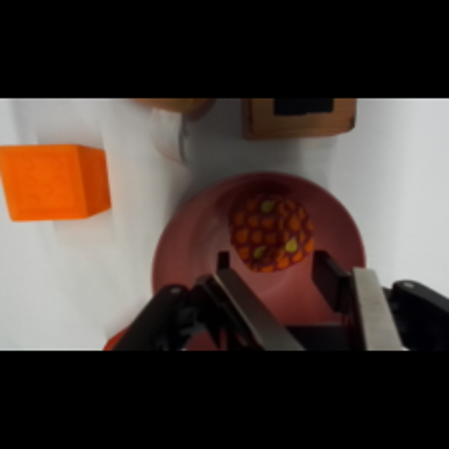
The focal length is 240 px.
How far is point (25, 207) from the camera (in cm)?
18.0
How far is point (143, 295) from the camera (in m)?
0.253
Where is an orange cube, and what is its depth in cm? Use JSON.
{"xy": [39, 181], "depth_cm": 17.7}
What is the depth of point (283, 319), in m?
0.246
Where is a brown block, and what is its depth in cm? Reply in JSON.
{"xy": [259, 119], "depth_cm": 18.0}
